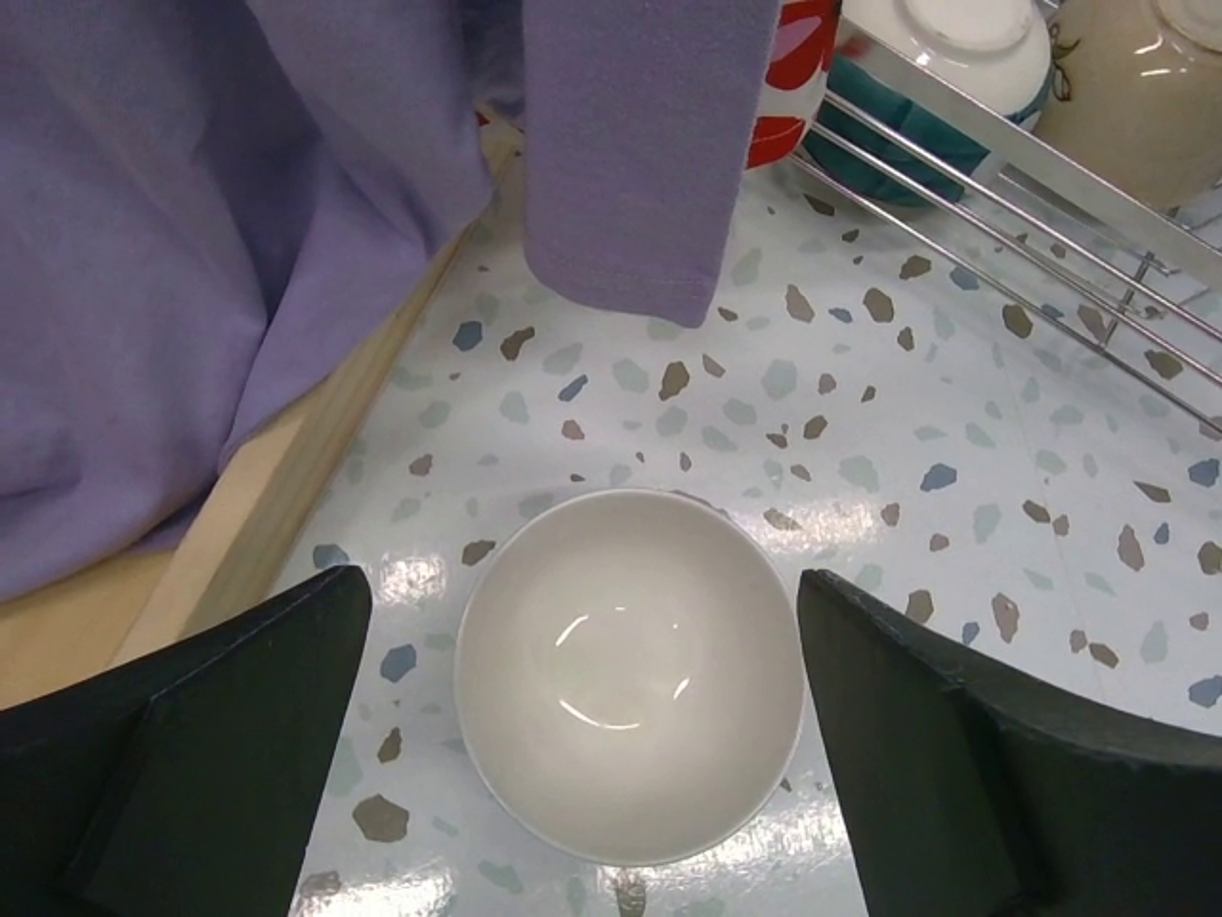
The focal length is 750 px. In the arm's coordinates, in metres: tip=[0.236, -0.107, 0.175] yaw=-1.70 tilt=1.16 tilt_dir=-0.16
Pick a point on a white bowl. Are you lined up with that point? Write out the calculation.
White bowl: at (631, 677)
Spot straight below the gripper: (570, 650)
Offset right in the picture ≈ 0.025 m
Offset up in the picture ≈ -0.011 m
Picture right, in the arm's axes = (cos(yaw), sin(yaw)) = (cos(-1.70), sin(-1.70)) = (-0.129, -0.992)
Picture up, in the arm's axes = (-sin(yaw), cos(yaw)) = (0.992, -0.129)
Move = offset right × picture right + offset up × picture up = 0.025 × (-0.129, -0.992) + (-0.011) × (0.992, -0.129) = (-0.014, -0.023) m
Target = tip + move = (0.236, -0.107) + (-0.014, -0.023) = (0.222, -0.130) m
Distance to move = √((-0.014)² + (-0.023)²) = 0.027 m
Lined up (within 0.02 m)? 0.027 ≥ 0.02, so no
